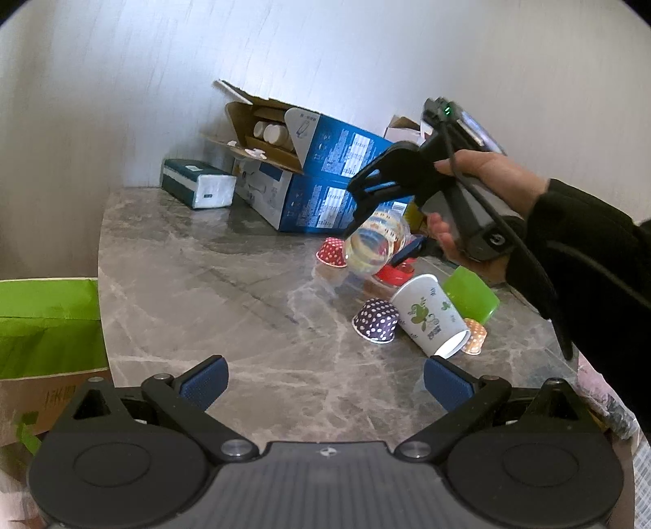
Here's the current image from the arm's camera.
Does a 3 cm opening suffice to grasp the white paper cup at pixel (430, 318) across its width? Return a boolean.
false

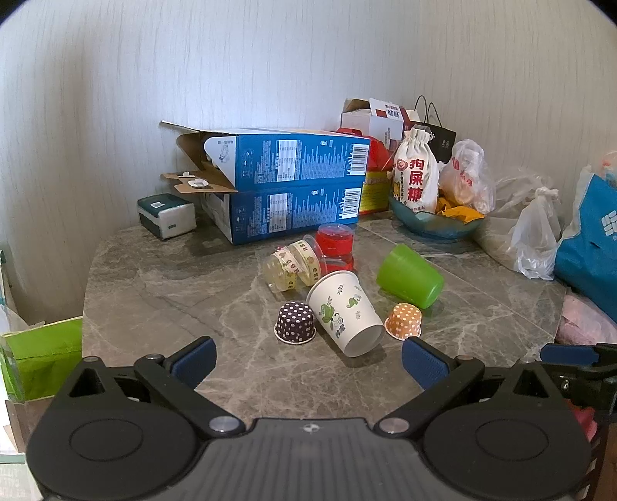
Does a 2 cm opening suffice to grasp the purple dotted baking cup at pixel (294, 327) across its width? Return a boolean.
false

